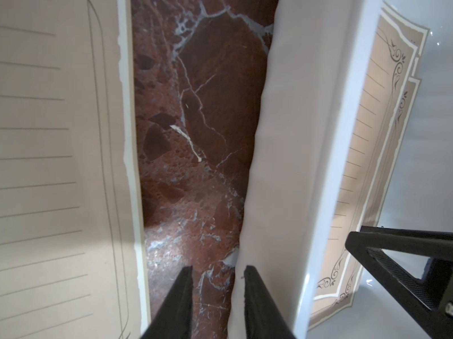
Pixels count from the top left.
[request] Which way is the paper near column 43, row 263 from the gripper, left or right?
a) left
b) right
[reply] a
